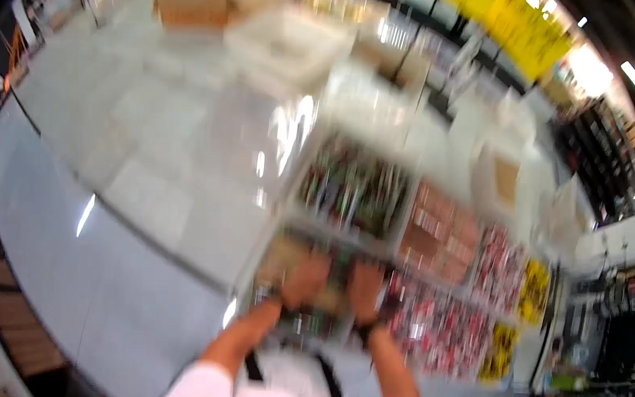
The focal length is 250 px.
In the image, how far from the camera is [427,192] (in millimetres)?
677

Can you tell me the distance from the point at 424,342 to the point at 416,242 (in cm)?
32.8

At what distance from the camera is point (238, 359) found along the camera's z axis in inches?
11.85

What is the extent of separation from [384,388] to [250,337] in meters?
0.267

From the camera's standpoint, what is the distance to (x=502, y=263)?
0.641 metres

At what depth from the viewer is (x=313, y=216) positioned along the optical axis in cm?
62.1

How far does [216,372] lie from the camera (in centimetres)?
24.6

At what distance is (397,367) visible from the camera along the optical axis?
35.2 centimetres

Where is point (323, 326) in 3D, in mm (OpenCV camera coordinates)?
(16, 356, 617)

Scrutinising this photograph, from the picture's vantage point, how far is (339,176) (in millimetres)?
625

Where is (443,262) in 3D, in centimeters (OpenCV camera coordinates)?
(38.1, 18.7, 64.9)

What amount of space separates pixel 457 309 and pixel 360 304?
388 millimetres

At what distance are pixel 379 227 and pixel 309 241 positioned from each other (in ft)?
0.660

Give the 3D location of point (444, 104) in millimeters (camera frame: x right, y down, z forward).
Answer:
(535, -408, 892)

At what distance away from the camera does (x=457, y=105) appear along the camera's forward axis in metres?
0.873

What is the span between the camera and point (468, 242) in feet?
2.183
